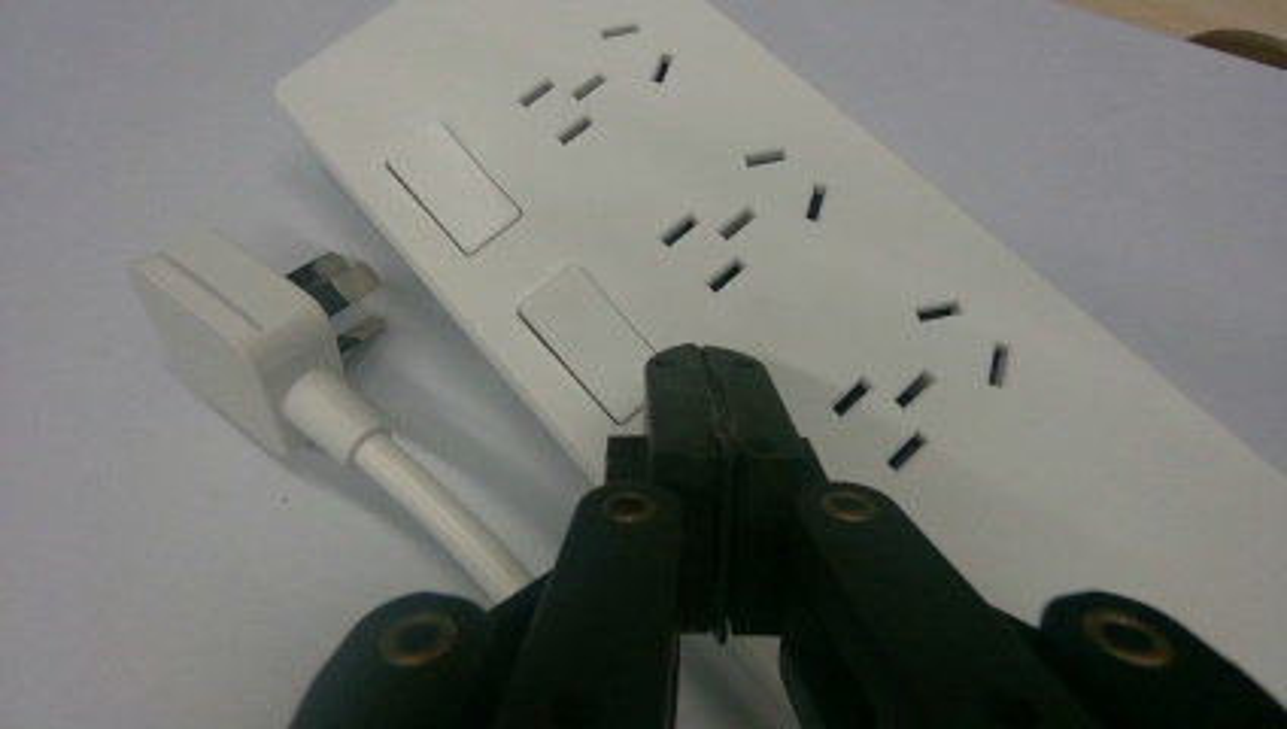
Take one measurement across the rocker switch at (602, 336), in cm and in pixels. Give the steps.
Actual size: about 1.4 cm
Edge pixels: (566, 369), (623, 319)
Size in the image = sqrt((623 - 566)^2 + (369 - 319)^2) = 76 px
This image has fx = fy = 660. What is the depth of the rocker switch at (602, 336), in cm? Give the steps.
Distance = focal length * actual size / size in the image = 660 * 1.4 / 76 = 12.2 cm
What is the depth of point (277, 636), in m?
0.129
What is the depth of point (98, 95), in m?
0.174
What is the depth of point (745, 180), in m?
0.127
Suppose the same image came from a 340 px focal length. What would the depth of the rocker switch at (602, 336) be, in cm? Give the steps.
Distance = focal length * actual size / size in the image = 340 * 1.4 / 76 = 6.3 cm
